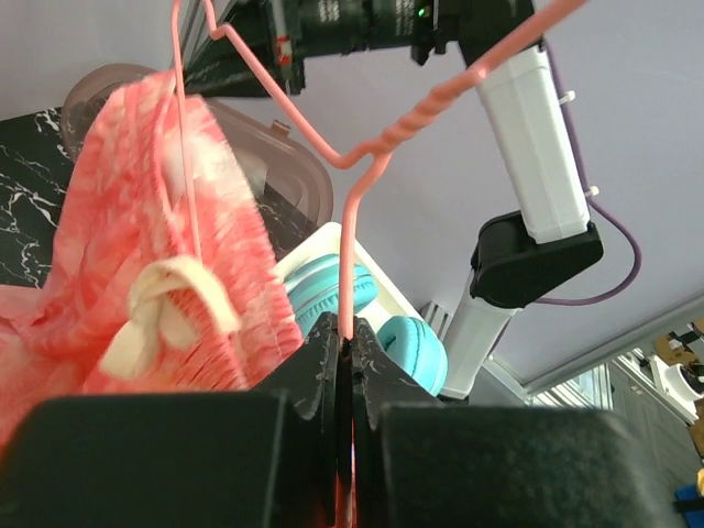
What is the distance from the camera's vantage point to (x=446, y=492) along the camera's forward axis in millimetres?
29

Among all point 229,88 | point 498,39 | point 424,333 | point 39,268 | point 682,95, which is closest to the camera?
point 498,39

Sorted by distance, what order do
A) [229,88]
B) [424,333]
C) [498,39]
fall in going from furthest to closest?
1. [424,333]
2. [229,88]
3. [498,39]

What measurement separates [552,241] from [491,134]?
1.282ft

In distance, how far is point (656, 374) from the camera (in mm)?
1308

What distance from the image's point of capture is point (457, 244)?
0.88 m

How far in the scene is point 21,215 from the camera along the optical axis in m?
0.58

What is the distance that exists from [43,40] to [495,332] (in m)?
0.74

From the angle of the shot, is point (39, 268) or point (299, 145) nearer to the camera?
point (39, 268)

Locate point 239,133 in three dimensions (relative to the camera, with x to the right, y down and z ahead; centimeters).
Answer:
(-22.3, -26.2, 83.3)

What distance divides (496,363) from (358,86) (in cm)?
65.4

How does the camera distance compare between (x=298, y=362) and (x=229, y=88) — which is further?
(x=229, y=88)

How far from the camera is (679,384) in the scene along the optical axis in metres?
1.27

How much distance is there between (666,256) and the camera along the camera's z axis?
722mm

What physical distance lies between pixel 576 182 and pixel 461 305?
0.19 m

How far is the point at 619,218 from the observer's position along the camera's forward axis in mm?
714

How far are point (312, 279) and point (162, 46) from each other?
0.72 meters

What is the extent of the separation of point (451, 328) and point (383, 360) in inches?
18.00

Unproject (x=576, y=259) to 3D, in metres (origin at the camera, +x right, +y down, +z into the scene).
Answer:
(0.210, -0.009, 0.402)

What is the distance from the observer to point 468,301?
1.613 ft

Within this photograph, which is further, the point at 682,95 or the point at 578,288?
the point at 578,288

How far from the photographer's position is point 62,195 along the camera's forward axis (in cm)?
62.5

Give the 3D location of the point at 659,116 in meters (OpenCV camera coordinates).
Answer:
(0.448, -0.223, 0.621)
